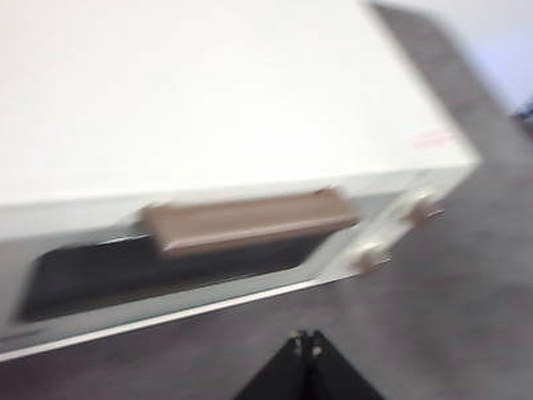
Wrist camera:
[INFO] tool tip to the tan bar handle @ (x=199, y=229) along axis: 17 cm.
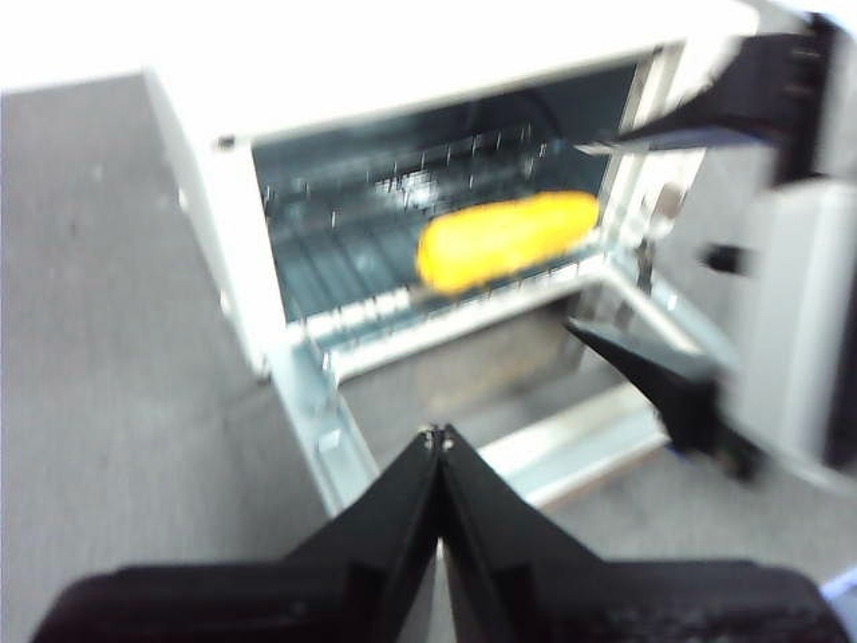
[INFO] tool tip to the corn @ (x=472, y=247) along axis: 27 cm.
